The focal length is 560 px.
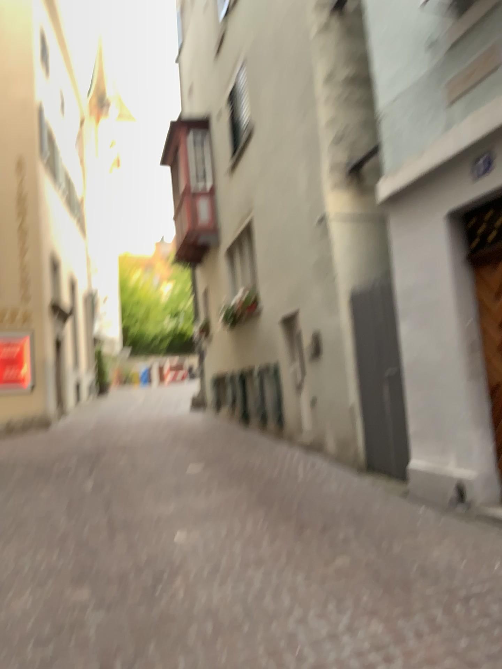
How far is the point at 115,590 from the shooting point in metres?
3.54

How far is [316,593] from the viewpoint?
3.25m

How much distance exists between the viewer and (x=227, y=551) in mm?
4055

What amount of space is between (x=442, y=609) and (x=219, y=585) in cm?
132

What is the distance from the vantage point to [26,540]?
450cm

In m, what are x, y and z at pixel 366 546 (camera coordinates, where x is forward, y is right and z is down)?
(3.91, 0.79, 1.48)

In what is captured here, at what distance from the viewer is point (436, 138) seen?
4551 mm

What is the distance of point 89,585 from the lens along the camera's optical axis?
3633mm

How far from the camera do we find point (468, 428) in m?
4.45

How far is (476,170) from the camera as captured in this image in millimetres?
4266

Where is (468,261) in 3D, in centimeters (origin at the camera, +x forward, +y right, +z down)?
(455, 174, -58)

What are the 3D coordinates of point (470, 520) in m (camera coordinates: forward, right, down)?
(4.29, 1.66, 1.43)

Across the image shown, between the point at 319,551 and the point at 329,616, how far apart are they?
928 mm

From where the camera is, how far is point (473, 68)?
422 centimetres
